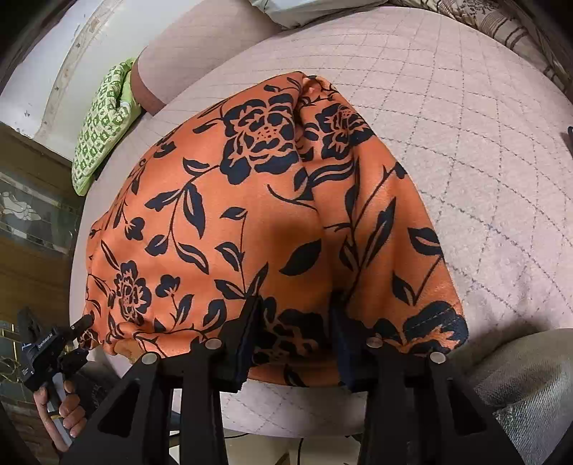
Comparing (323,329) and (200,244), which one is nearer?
(323,329)

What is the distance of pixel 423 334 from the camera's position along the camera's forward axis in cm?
9.3

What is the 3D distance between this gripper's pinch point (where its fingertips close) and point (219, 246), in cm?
5.7

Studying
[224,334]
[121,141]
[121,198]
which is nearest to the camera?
[224,334]

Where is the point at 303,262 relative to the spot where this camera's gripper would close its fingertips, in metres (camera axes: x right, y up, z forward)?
(0.006, 0.027, -0.017)

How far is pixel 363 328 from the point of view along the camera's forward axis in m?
0.086

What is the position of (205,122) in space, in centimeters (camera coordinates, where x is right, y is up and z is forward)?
(-6.8, 9.7, 14.9)

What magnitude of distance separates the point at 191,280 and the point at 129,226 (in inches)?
3.26

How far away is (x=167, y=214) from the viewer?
0.485ft

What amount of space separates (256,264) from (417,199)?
0.322ft

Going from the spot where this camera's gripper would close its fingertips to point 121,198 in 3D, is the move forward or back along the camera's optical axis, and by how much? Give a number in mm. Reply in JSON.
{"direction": "forward", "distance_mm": 35}

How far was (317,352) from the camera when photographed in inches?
4.19

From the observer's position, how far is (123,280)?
15.8 cm

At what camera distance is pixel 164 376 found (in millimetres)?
61

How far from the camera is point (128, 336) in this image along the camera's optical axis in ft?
0.468

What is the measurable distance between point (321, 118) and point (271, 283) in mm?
130

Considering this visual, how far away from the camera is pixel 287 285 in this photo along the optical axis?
0.368 ft

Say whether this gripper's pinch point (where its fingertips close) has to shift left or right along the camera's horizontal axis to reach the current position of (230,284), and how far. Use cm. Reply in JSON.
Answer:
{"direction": "left", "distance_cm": 3.7}

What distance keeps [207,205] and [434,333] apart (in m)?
0.158

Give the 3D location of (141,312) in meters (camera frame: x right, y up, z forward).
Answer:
(-0.124, -0.058, 0.149)

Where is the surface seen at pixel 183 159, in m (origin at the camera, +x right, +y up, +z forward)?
(-0.081, 0.064, 0.146)

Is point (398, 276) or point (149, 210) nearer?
point (398, 276)

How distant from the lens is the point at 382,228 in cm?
10.9

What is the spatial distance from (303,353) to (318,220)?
0.236 feet

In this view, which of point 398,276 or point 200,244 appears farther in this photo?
point 200,244

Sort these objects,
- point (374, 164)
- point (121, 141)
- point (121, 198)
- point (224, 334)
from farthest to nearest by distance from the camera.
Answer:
point (121, 141) > point (121, 198) > point (374, 164) > point (224, 334)

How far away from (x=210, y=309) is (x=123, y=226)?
11.5 cm
